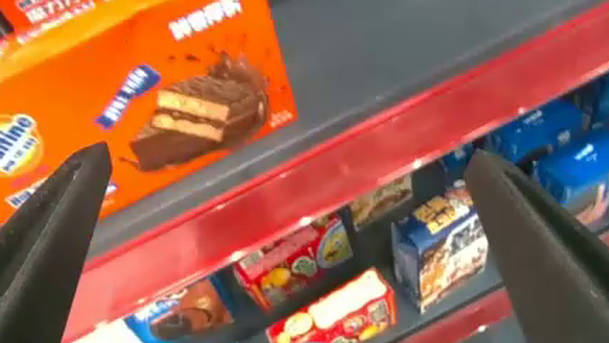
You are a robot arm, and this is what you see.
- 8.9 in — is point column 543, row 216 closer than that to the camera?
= yes
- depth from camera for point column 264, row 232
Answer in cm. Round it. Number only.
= 26
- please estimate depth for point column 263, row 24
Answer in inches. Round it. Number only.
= 9
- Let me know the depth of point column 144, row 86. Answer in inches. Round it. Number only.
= 8
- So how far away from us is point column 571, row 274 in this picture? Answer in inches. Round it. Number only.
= 3
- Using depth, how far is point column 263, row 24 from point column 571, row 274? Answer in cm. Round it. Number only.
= 17
